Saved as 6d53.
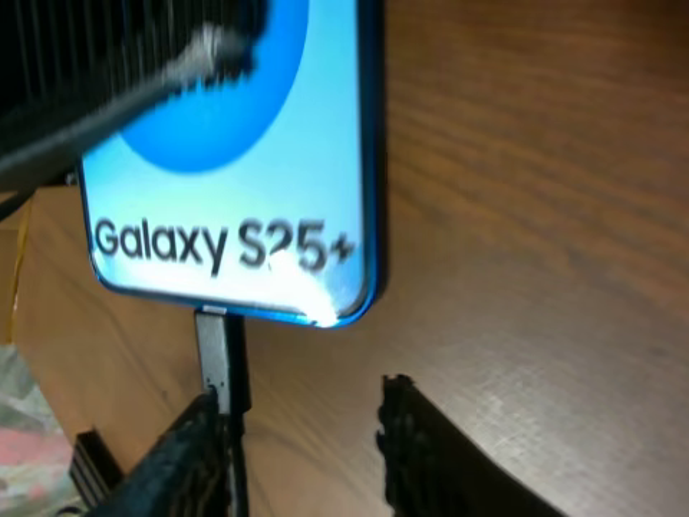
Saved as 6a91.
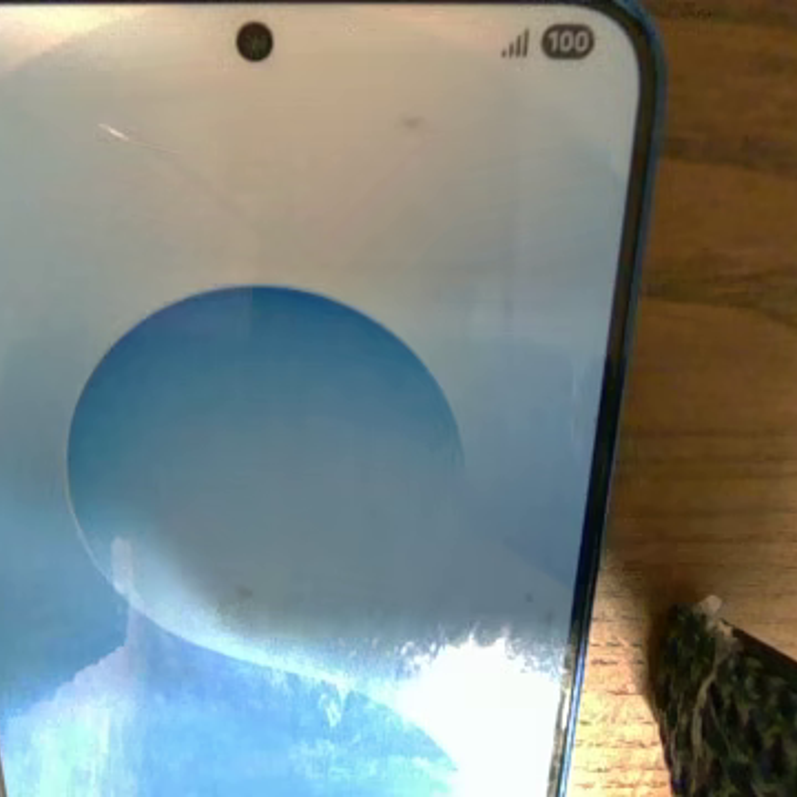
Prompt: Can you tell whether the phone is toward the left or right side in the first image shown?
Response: left

